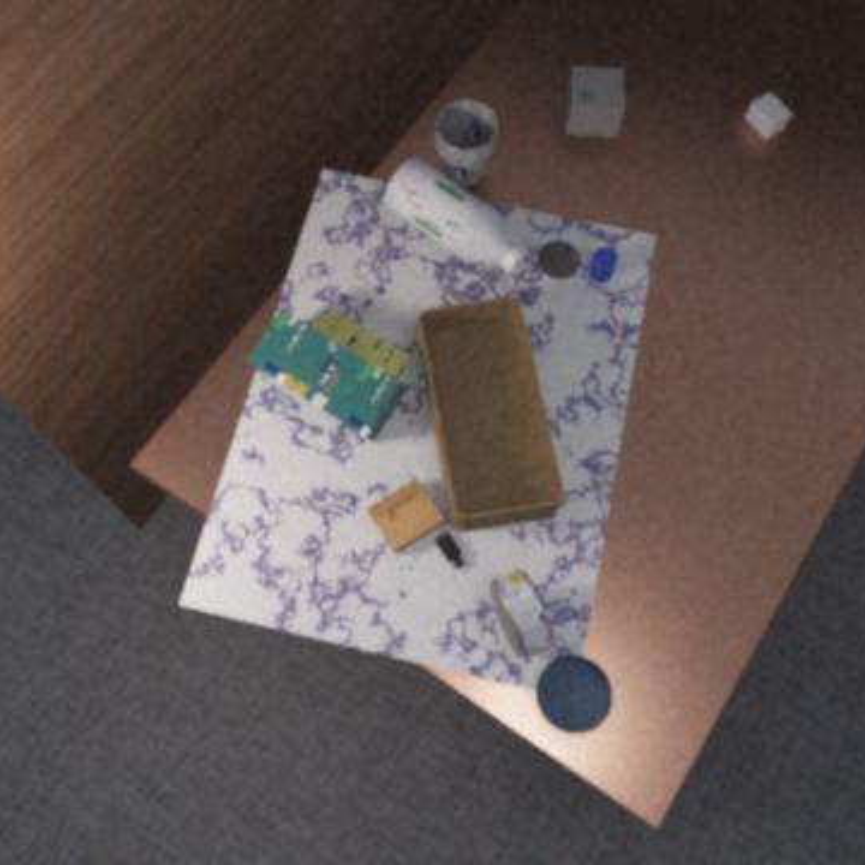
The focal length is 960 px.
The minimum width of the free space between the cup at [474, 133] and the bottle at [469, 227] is 1.4 cm.
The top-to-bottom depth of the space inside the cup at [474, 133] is 8.5 cm.
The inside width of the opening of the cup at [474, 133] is 7.0 cm.
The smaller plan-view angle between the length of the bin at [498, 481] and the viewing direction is 12°.
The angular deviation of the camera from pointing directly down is 21°.
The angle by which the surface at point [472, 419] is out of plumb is 90°.
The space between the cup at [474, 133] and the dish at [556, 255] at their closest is 11.9 cm.
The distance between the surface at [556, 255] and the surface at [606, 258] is 6.8 cm.
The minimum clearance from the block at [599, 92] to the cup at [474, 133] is 10.8 cm.
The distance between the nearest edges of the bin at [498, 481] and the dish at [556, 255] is 7.1 cm.
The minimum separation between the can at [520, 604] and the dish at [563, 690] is 1.4 cm.
